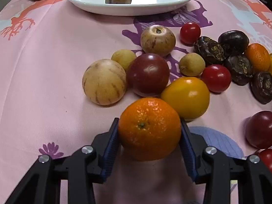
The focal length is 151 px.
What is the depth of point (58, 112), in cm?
12.5
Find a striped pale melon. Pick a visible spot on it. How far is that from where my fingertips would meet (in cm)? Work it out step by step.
Where the fingertips would meet: at (148, 122), depth ≈ 13.1 cm
Striped pale melon: at (104, 81), depth ≈ 11.8 cm
Ahead = object depth - fingertip depth = 11.8 - 13.1 = -1.3 cm
Right of the fingertips ≈ -3.5 cm
Down from the fingertips ≈ -3.6 cm
Straight-line distance = sqrt(ahead^2 + right^2 + down^2) = sqrt((-1.3)^2 + (-3.5)^2 + (-3.6)^2) = 5.2 cm
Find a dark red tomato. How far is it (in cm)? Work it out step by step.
Location: (148, 78)
Edge pixels: (126, 74), (169, 74)
Apparent span = 169 - 126 = 43 px
Real span ≈ 3.7 cm
Depth = focal length * real span / apparent span = 151 * 3.7 / 43 = 13.0 cm
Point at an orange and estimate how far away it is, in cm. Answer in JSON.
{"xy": [149, 128], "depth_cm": 8.8}
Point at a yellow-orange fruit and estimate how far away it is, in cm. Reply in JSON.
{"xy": [185, 97], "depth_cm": 11.6}
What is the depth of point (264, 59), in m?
0.163
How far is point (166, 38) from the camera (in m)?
0.159
